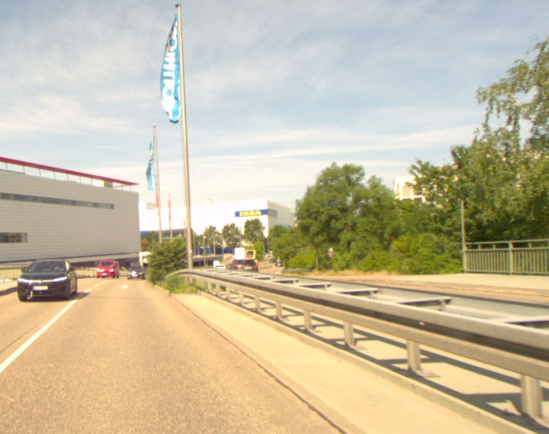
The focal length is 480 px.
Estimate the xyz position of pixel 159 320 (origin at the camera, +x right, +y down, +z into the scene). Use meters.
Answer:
(-2.82, 2.52, 11.43)

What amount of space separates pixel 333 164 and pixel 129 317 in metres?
27.0

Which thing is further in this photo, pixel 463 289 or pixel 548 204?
pixel 548 204

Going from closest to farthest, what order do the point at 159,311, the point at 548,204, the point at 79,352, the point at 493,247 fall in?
the point at 79,352
the point at 159,311
the point at 548,204
the point at 493,247

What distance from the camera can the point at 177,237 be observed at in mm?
28040

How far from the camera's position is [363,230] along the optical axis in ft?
111

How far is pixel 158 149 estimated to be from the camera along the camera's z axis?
3470 centimetres

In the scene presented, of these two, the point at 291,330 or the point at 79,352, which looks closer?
the point at 79,352

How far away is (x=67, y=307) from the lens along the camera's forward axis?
14.5 m

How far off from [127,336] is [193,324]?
1.91 meters

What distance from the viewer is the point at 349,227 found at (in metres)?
34.7

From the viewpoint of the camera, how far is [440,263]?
970 inches

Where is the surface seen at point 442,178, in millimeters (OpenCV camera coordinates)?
(7451, -1760, 27767)

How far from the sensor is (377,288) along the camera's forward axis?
20375 millimetres

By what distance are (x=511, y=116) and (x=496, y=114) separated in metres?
0.76

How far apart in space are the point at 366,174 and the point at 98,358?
1242 inches

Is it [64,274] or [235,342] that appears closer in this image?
[235,342]

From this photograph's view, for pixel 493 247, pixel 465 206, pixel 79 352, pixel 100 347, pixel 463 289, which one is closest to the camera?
pixel 79 352

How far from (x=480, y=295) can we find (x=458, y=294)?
535 mm

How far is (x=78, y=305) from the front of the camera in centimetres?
1496

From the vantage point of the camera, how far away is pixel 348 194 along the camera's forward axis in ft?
116

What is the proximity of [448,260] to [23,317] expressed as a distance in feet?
64.0

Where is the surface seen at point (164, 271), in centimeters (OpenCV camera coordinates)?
(-642, 309, 2713)
